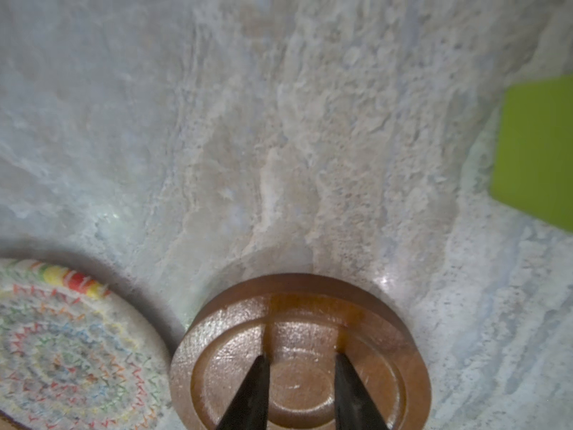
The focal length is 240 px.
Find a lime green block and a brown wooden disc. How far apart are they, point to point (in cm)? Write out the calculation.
Lime green block: pixel (572, 173), depth ≈ 5.1 cm
Brown wooden disc: pixel (293, 317), depth ≈ 8.8 cm
Gap across the image ≈ 7.2 cm
Depth gap = 8.8 - 5.1 = 3.7 cm
Distance = sqrt(gap across the image^2 + depth gap^2) = sqrt(7.2^2 + 3.7^2) = 8.1 cm
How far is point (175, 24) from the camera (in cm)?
6.8
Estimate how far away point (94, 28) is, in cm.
6.9
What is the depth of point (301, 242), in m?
0.09
